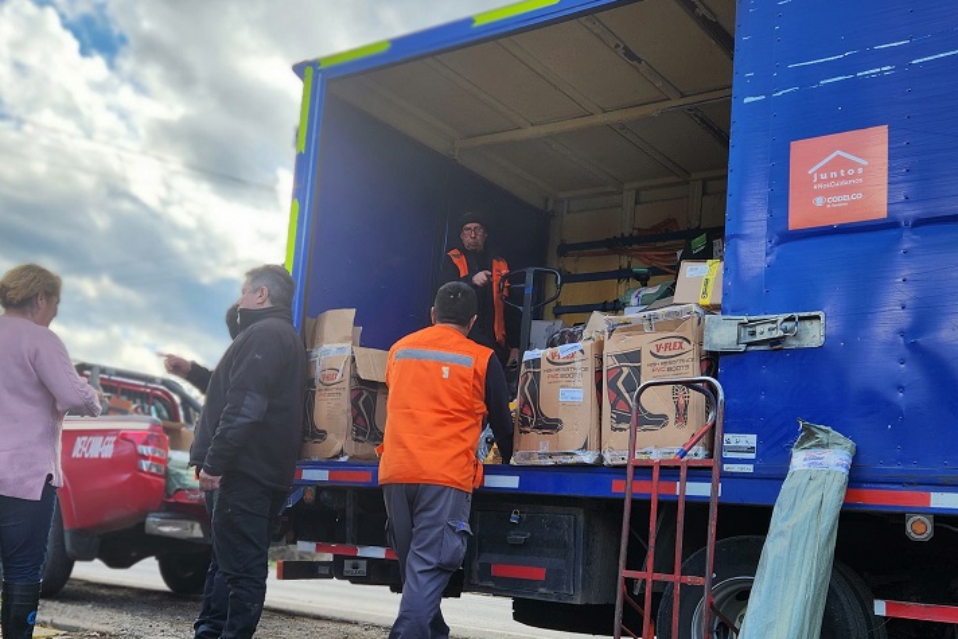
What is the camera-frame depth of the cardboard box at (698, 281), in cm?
452.3
